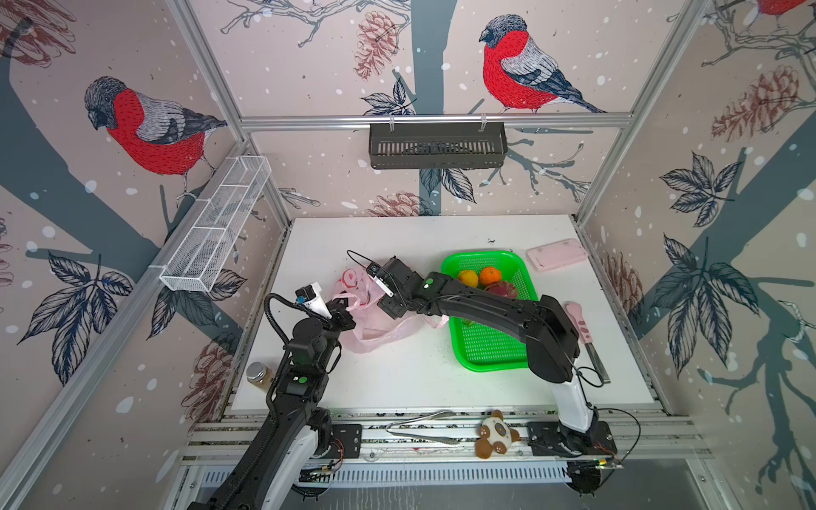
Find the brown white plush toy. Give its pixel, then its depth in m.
(495, 435), 0.731 m
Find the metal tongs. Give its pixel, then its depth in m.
(434, 414), 0.780 m
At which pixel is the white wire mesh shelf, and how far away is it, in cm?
(209, 234), 77.6 cm
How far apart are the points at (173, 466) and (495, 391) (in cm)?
77.7
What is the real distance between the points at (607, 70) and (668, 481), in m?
1.044
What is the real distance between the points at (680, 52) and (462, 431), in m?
1.129
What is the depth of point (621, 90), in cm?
92.0
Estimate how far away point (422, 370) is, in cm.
87.5
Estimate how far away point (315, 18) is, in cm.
79.1
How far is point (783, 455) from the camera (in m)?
0.574
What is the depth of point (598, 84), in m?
0.905
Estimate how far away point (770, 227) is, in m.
0.581
